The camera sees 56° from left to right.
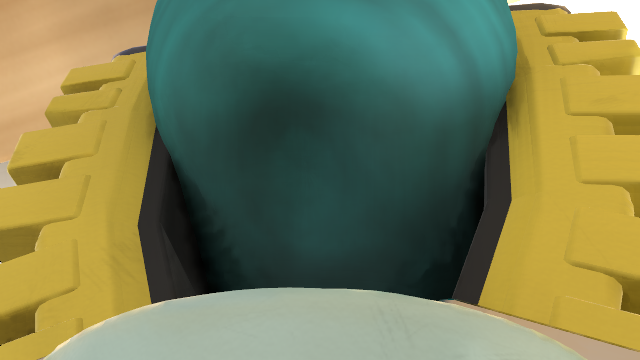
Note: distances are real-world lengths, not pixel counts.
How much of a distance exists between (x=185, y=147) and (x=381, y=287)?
0.036 metres

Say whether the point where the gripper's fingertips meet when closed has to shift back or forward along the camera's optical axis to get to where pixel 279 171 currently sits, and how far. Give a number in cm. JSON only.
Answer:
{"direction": "back", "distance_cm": 2.6}

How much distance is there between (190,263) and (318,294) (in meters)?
0.054

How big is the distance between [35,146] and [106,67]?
0.023m

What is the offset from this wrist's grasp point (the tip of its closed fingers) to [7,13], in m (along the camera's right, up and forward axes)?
(-0.109, 0.045, 0.084)

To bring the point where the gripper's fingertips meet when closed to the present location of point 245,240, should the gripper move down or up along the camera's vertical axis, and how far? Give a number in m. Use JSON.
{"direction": "down", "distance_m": 0.021}

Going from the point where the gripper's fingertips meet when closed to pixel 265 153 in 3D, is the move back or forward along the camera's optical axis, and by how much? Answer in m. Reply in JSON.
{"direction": "back", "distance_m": 0.028}

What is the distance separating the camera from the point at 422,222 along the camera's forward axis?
8.5cm

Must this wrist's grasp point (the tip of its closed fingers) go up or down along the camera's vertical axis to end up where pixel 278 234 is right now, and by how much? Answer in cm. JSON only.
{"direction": "down", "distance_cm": 2.0}

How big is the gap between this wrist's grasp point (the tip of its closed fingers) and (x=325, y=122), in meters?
0.033

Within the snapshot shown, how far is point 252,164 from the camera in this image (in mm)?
90

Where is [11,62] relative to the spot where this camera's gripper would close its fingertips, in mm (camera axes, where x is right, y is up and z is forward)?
(-111, 30, 90)

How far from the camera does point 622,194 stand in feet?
0.237

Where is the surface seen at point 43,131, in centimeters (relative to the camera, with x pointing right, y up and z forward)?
(-4.6, 0.8, 9.9)

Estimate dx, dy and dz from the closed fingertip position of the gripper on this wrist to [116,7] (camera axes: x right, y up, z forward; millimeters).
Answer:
(-71, 45, 79)

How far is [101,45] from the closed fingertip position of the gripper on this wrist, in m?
0.120

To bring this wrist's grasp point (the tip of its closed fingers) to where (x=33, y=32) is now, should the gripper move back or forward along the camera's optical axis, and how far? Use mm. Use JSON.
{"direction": "forward", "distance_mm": 85}

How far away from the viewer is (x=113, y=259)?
0.253 feet

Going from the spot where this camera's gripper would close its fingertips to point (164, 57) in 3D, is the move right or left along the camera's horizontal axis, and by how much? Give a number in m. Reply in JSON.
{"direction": "left", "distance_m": 0.026}

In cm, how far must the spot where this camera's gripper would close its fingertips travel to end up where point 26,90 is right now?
14.4
